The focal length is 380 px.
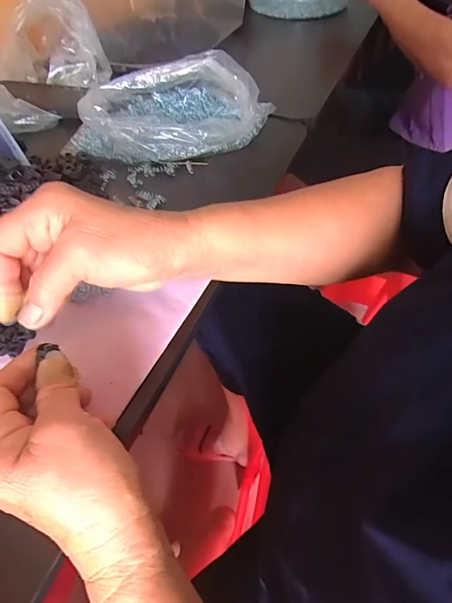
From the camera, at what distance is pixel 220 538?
711mm

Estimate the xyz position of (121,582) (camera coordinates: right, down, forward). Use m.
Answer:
(-0.050, 0.133, 0.181)

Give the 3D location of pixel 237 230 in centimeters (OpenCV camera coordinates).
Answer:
(0.8, -5.0, 26.9)

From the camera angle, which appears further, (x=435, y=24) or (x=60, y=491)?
(x=435, y=24)

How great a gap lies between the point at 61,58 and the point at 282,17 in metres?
0.447

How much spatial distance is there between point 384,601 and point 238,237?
8.32 inches

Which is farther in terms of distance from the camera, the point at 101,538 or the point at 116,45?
the point at 116,45

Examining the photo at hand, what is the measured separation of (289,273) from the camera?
1.036ft

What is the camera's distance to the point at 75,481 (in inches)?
7.29

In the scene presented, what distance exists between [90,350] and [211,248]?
0.439 feet

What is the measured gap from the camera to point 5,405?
210 millimetres

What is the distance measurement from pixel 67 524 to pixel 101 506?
0.017 meters

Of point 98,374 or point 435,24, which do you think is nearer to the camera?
point 98,374

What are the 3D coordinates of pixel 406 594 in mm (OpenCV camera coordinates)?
(72, 118, 153)

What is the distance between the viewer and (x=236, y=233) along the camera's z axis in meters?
0.268

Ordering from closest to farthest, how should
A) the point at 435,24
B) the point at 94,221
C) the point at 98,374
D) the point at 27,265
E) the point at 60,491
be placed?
1. the point at 60,491
2. the point at 94,221
3. the point at 27,265
4. the point at 98,374
5. the point at 435,24

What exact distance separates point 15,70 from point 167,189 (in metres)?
0.319

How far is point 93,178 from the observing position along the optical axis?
435mm

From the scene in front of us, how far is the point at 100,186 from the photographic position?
0.431 m

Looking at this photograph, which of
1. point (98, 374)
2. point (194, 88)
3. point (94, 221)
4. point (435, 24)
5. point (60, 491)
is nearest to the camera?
point (60, 491)

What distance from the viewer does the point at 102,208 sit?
0.731 feet

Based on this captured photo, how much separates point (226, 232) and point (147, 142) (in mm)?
239

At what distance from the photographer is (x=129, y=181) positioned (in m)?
0.442
